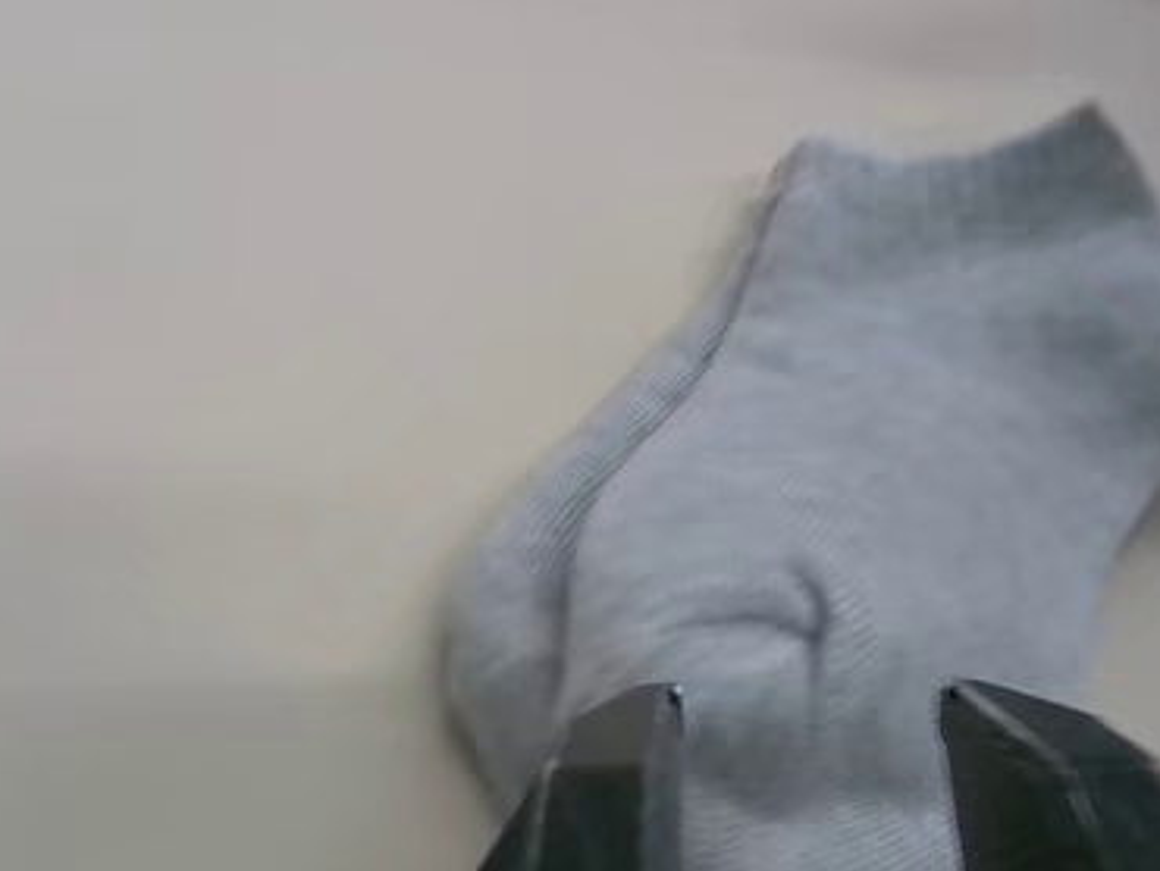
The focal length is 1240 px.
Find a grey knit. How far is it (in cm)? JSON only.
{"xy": [835, 449], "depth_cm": 18.2}
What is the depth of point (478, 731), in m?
0.147
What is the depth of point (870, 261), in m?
0.216
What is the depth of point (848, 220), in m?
0.216
